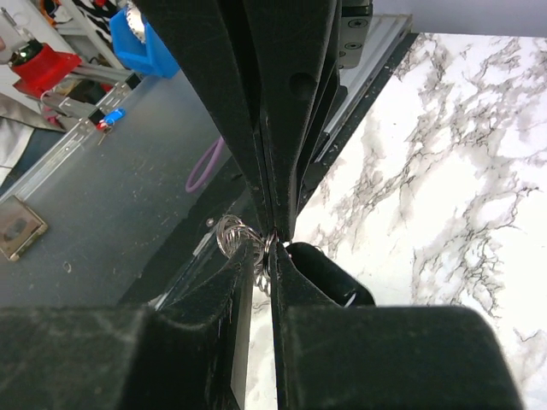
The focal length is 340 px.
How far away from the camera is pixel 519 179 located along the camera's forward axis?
352 mm

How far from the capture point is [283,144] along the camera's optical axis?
11.2 cm

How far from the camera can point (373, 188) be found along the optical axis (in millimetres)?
406

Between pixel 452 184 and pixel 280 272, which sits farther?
pixel 452 184

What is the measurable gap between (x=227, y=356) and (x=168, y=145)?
21.96 inches

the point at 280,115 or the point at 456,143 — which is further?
the point at 456,143

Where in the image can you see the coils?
[232, 235]

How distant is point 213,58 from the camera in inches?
3.51

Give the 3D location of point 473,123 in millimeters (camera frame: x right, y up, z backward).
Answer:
(244, 103, -409)

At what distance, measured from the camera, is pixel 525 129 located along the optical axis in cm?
38.1

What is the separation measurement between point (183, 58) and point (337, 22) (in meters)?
0.05

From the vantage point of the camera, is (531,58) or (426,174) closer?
(426,174)

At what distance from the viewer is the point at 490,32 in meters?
0.50

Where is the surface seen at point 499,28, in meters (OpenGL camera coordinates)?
(0.331, 0.264, -0.491)

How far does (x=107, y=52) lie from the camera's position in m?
1.77

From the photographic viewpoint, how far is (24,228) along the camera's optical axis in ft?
1.91

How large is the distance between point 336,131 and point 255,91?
15.60 inches

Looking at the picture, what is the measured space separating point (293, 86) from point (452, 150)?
1.206 feet
